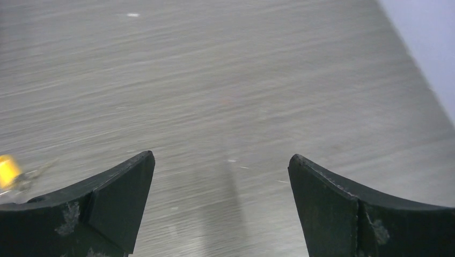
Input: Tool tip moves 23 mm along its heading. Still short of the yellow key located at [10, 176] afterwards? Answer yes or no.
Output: Yes.
